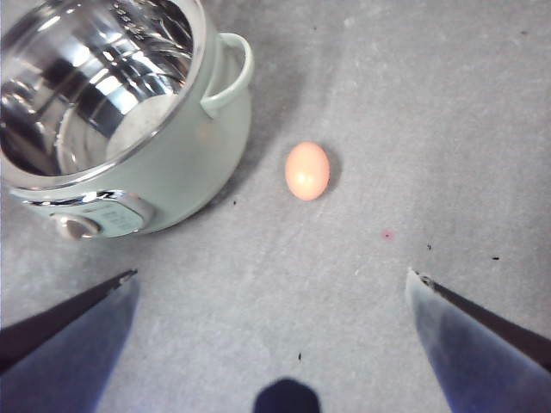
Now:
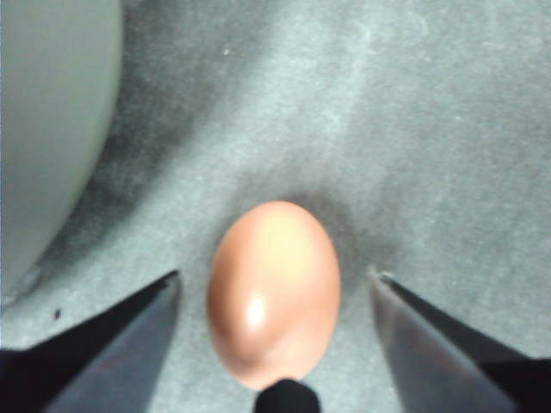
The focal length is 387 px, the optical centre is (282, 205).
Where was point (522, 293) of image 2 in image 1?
[402, 165]
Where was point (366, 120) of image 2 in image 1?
[336, 120]
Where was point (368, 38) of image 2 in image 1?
[333, 93]
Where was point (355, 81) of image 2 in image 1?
[330, 108]
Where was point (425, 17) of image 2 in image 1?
[354, 82]
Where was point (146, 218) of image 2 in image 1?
[261, 167]
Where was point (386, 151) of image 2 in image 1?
[345, 128]
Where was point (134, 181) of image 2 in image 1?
[255, 156]
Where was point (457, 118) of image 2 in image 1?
[370, 112]
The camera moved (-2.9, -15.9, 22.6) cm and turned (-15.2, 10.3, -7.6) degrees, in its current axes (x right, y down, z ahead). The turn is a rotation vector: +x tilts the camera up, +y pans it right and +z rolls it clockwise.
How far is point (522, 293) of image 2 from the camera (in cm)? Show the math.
Same point in image 1: (402, 165)
Lens distortion: small
Without the rotation = (402, 165) rotated by (15.2, -10.3, 7.6) degrees = (345, 72)
Parallax in y = 72 - 293 = -221 px
Pixels from centre = 72 - 205 = -133 px
Depth = (focal length · move down - pixels from centre · move ahead) / parallax = (387 · (-15.9) - (-133) · 22.6) / (-221) = (-6153.3 - (-3005.8)) / (-221) = -3147.5 / (-221) = 14.2 cm
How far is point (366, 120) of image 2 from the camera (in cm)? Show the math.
Same point in image 1: (336, 120)
Lens distortion: small
Without the rotation = (336, 120) rotated by (15.2, -10.3, 7.6) degrees = (287, 9)
Parallax in y = 9 - 120 = -111 px
Pixels from centre = 9 - 205 = -196 px
Depth = (focal length · move down - pixels from centre · move ahead) / parallax = (387 · (-15.9) - (-196) · 22.6) / (-111) = (-6153.3 - (-4429.6)) / (-111) = -1723.7 / (-111) = 15.5 cm
